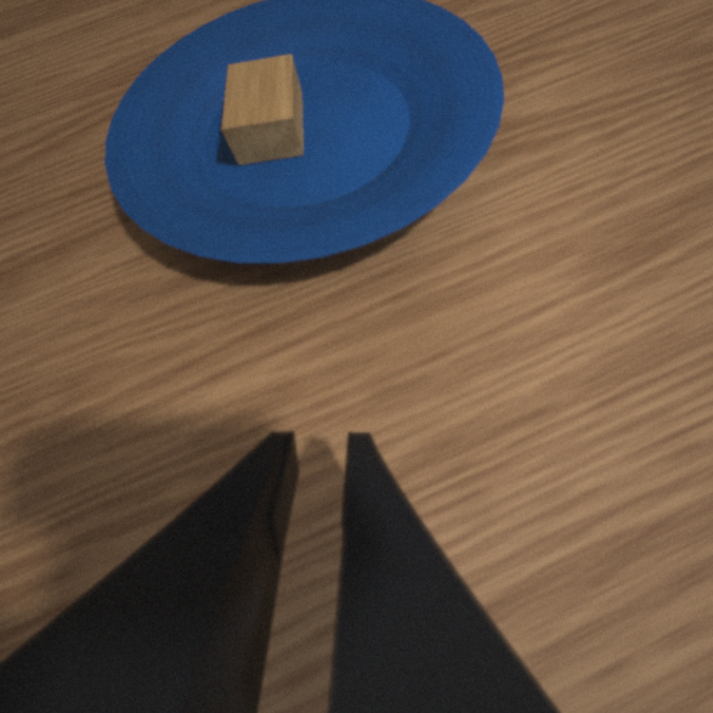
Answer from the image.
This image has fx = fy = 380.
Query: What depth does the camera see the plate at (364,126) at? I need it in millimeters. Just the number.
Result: 143
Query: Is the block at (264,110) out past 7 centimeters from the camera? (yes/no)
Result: Yes
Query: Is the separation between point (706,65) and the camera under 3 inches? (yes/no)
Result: No
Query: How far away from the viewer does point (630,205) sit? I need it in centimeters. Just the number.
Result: 11.9
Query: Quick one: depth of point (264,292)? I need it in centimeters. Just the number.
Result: 12.5
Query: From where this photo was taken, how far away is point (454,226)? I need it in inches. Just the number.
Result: 4.9
